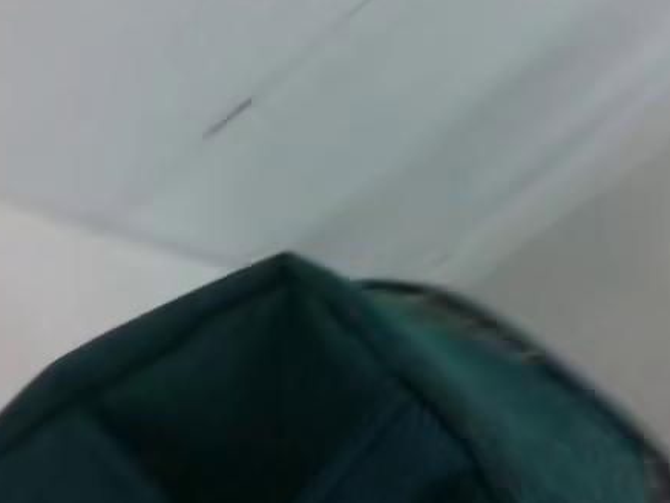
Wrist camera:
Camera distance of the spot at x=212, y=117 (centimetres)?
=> The camera is 62.4 cm from the spot at x=212, y=117.
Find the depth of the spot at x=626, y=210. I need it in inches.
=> 63.0 in or so.
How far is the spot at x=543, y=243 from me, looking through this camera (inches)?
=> It's about 63.8 in away.
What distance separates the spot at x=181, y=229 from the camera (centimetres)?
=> Depth: 74.6 cm.
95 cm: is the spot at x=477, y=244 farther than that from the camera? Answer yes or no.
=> yes
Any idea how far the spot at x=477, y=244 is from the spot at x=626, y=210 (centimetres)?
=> About 36.5 cm apart.
